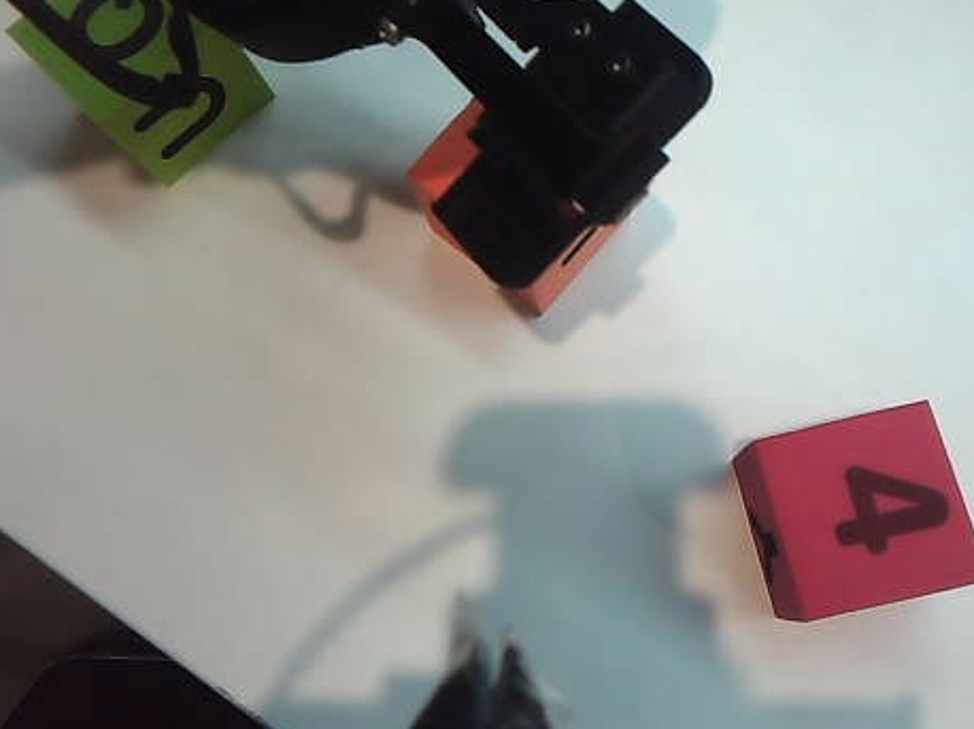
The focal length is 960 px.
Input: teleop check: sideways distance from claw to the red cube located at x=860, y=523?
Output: right by 81 mm
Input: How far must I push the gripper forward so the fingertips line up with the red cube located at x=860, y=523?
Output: about 130 mm
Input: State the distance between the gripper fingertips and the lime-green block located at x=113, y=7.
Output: about 291 mm
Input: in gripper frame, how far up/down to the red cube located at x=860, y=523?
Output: down by 109 mm
